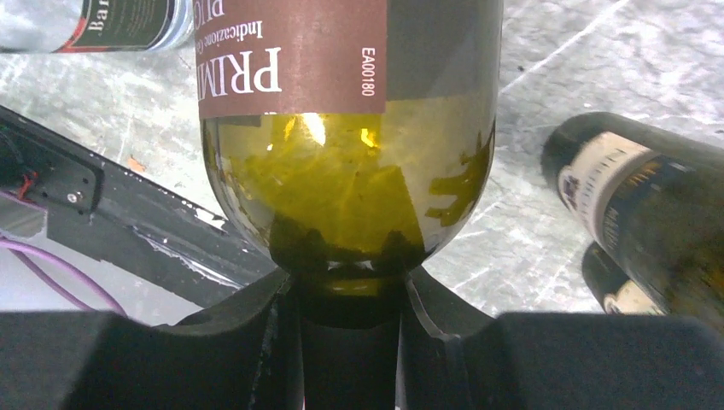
I want to know how far the point at column 471, row 96 is from the camera. -> 3.4 in.
Estimate the distance between the camera and the point at column 665, row 51. -> 10.6 in.
Report the depth value at the point at column 310, row 338. -> 4.2 in.
Check if the point at column 492, row 299 is closer to camera than the point at column 306, row 115. -> No.
How far into the scene is the point at column 240, row 347, counting from the camera? -> 2.5 in.
How far away from the viewer does the point at column 321, row 115 sit? -> 3.1 in.
Say how far the point at column 321, row 115 is from the point at column 492, row 299. -> 13.4 in.
